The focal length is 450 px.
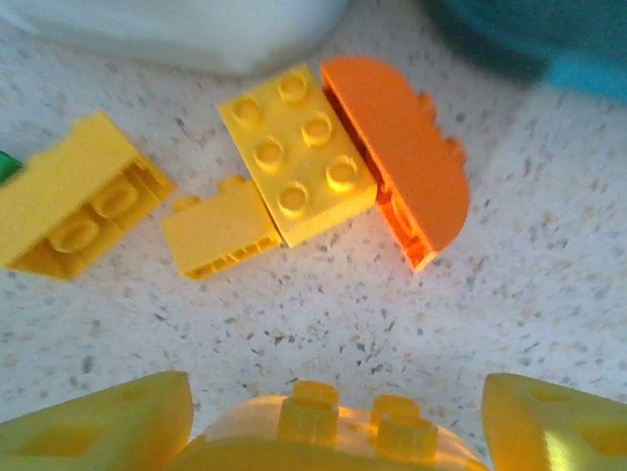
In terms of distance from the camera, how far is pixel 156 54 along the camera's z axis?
5.95 inches

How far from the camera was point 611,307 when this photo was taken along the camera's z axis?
138 millimetres

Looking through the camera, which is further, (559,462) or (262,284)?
(262,284)

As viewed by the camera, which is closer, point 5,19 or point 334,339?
point 334,339

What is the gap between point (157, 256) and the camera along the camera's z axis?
0.502ft

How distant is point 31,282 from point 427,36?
0.16 meters

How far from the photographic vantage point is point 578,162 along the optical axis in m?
0.15

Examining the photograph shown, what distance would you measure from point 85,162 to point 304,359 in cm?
8.6

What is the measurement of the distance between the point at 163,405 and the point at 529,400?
0.204ft

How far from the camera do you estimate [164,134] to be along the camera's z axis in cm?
16.2

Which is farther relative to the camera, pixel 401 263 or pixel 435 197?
pixel 401 263

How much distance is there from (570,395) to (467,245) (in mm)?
74

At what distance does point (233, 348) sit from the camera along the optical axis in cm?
14.5

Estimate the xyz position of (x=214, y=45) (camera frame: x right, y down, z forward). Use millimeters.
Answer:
(-29, -57, 135)

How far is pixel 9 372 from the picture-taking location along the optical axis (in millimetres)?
149

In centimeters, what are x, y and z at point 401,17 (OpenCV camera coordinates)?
(3.3, -8.1, 16.5)

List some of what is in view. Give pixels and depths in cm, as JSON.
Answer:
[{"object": "tipped yellow block", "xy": [69, 206], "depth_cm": 12.5}, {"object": "orange half-round brick", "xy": [405, 167], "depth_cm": 12.0}, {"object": "small yellow block", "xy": [223, 241], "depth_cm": 13.5}, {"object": "yellow brick", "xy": [330, 461], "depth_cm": 6.7}]

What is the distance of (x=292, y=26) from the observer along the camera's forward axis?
0.14 metres
